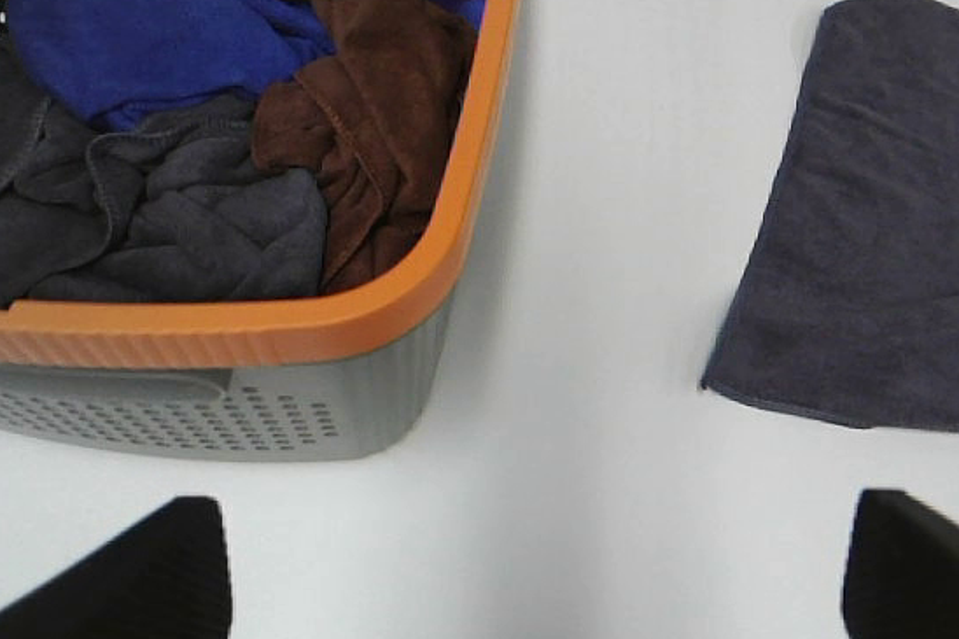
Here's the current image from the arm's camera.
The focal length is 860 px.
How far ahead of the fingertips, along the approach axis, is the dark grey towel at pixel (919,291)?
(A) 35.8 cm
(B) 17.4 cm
A
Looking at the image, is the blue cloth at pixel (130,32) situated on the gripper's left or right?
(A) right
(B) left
B
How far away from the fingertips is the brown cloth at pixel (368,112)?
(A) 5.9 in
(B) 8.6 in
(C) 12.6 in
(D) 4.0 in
C
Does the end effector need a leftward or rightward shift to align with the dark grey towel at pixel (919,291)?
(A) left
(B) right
B
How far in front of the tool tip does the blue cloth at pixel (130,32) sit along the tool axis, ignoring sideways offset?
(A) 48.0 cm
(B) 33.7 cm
B
